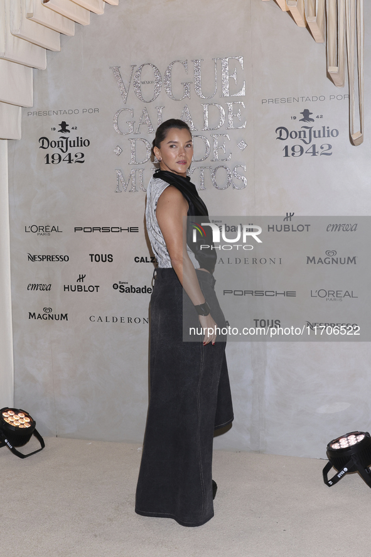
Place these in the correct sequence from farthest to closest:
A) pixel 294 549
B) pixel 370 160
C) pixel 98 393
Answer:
1. pixel 98 393
2. pixel 370 160
3. pixel 294 549

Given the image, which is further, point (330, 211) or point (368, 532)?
point (330, 211)

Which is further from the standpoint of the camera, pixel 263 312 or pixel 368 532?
pixel 263 312

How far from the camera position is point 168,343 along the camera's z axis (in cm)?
232

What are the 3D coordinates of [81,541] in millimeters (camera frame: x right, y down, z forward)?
(-459, 1165, 2262)

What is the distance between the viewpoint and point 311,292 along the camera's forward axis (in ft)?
9.87

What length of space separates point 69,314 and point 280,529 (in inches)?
72.7

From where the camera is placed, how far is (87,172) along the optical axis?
3275mm

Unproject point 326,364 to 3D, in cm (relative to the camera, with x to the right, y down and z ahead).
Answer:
(84, 51, 303)

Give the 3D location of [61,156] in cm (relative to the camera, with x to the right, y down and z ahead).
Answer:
(-81, -79, 332)

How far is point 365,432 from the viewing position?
9.07 ft

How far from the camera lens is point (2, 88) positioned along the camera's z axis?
3.04 meters

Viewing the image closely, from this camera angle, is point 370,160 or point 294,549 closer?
point 294,549

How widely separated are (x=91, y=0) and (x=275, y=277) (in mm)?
1971

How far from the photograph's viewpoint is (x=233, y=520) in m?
2.42

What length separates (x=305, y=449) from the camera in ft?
10.1

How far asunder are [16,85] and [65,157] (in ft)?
1.68

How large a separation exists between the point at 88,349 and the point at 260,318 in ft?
3.80

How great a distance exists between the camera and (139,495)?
2.43 m

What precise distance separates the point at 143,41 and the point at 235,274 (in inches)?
59.8

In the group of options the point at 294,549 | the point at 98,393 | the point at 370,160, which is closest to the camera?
the point at 294,549

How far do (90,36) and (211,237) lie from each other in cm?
160

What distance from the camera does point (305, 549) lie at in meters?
2.19
